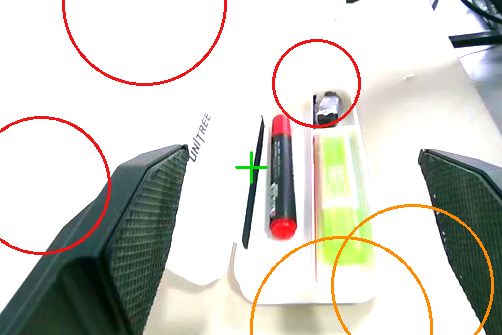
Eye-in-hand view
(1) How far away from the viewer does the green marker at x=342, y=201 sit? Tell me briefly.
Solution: Somewhere near 0.221 m.
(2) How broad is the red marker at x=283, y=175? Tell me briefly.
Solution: Looks like 0.016 m.
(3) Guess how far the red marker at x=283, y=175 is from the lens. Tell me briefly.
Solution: 0.245 m, roughly.
